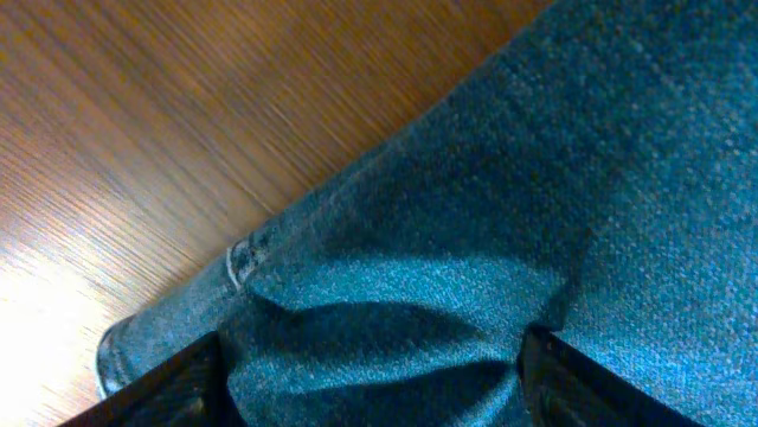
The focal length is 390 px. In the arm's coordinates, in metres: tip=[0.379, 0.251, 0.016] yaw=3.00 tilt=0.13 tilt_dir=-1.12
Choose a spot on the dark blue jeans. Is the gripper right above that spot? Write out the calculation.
Dark blue jeans: at (551, 208)
Going straight down, the gripper lands at: (378, 323)
Offset right in the image ≈ 0.045 m
Offset up in the image ≈ 0.033 m
Image right, in the arm's axes = (cos(yaw), sin(yaw)) = (cos(3.00), sin(3.00)) = (-0.990, 0.141)
Image up, in the arm's axes = (-sin(yaw), cos(yaw)) = (-0.141, -0.990)
Move = offset right × image right + offset up × image up = 0.045 × (-0.990, 0.141) + 0.033 × (-0.141, -0.990) = (-0.049, -0.026) m
New position = tip + move = (0.379, 0.251) + (-0.049, -0.026) = (0.330, 0.225) m
Length of the move = √((-0.049)² + (-0.026)²) = 0.055 m
Lined up (within 0.02 m)? 0.055 ≥ 0.02, so no
